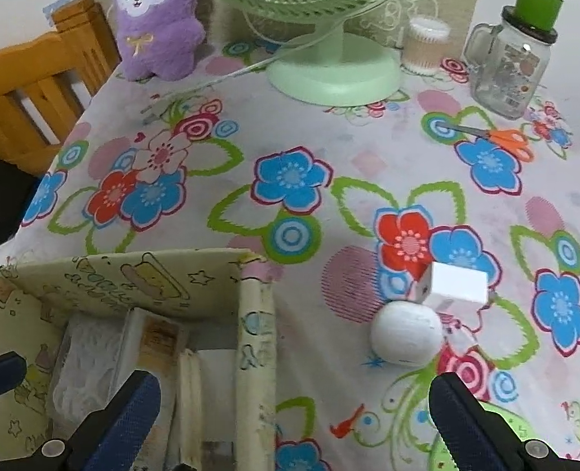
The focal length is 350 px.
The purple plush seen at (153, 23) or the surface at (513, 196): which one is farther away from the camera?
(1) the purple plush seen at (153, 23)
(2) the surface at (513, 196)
(1)
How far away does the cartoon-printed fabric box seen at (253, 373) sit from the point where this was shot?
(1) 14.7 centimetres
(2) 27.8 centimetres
(1)
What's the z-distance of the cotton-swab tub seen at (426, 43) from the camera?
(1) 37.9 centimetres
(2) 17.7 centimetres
(1)
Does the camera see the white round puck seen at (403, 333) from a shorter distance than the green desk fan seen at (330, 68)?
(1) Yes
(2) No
(1)
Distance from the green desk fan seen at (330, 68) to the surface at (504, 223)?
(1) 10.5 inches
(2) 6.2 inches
(1)
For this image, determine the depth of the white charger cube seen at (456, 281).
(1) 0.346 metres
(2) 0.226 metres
(2)
